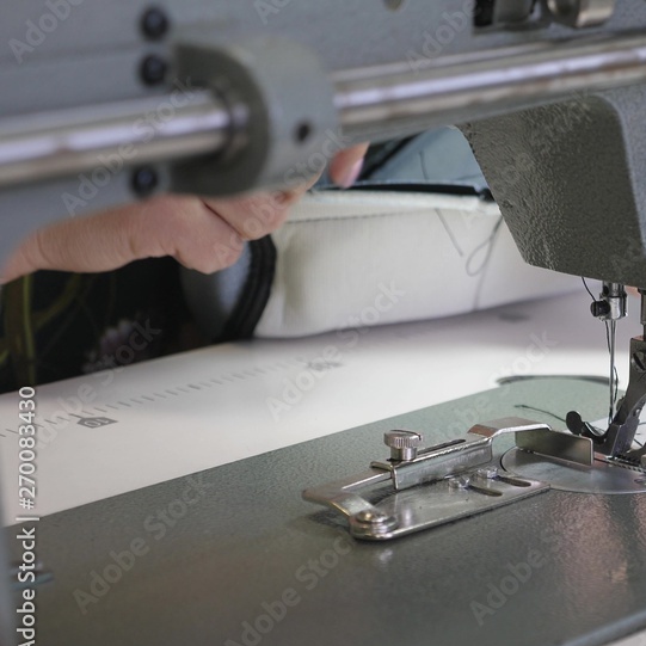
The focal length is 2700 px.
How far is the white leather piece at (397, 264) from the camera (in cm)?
110.8
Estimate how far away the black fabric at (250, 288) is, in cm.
109.8
